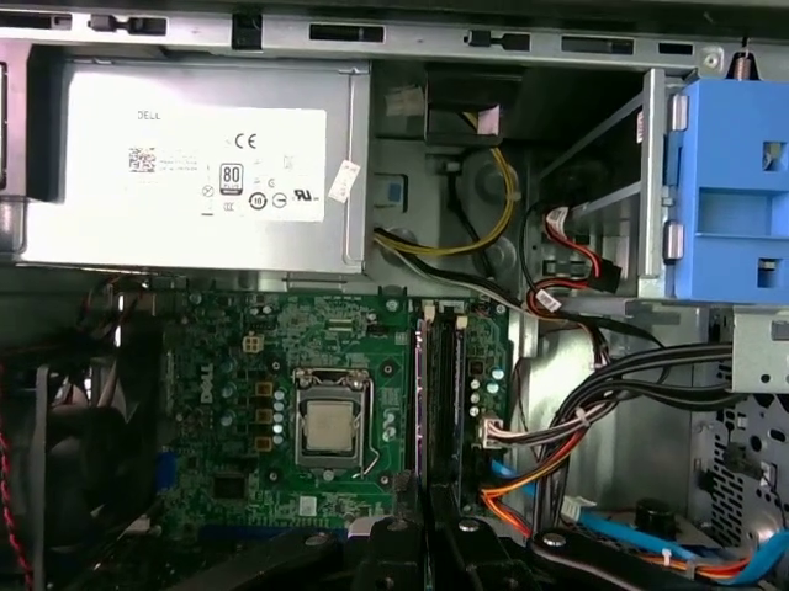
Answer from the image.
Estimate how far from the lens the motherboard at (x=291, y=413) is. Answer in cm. 32.5 centimeters
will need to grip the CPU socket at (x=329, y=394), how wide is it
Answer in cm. 4.5 centimeters
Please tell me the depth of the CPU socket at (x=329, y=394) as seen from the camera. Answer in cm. 32.2 centimeters
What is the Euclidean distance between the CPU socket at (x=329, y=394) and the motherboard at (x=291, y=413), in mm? 29 millimeters
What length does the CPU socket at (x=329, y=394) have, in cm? 6.5 centimeters
